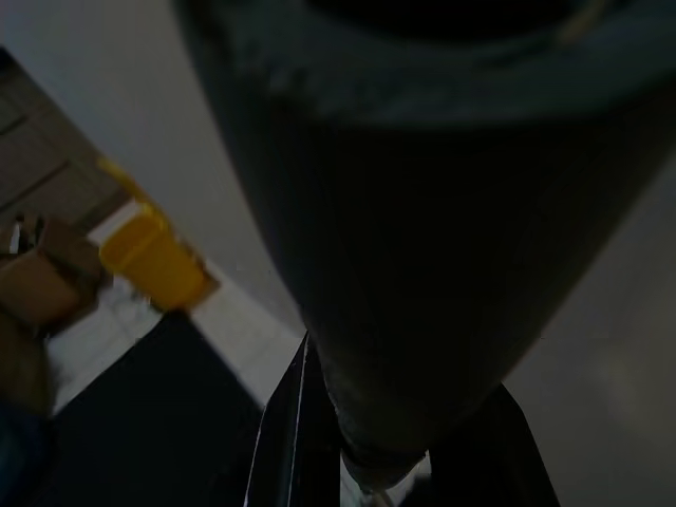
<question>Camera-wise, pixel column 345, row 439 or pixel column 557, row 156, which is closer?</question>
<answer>pixel column 557, row 156</answer>
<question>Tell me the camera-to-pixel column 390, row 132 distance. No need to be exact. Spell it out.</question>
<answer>five centimetres</answer>
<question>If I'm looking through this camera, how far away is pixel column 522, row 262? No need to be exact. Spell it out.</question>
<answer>five centimetres</answer>
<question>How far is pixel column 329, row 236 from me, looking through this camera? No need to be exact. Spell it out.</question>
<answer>five centimetres</answer>
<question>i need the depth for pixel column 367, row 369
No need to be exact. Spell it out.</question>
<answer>six centimetres</answer>
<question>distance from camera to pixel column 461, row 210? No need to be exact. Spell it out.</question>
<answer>five centimetres</answer>
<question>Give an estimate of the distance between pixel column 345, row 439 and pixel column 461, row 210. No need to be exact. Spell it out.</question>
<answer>five centimetres</answer>
